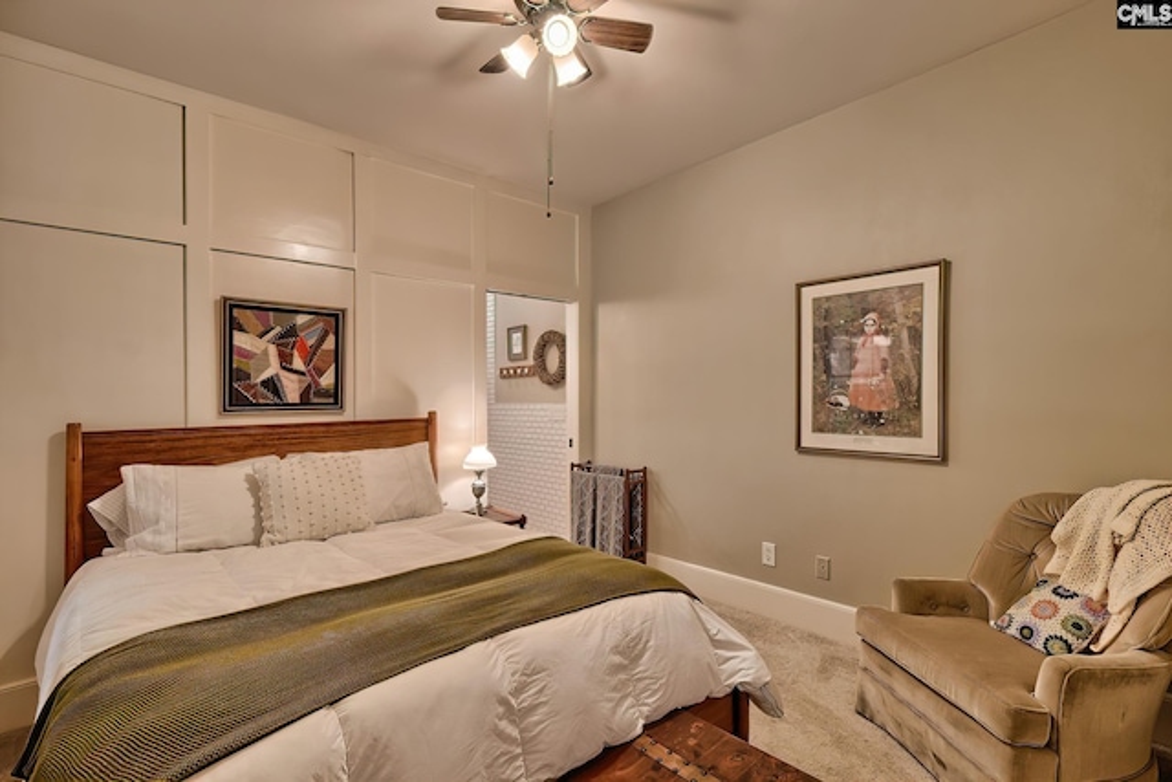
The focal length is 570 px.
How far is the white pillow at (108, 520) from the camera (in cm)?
247.3
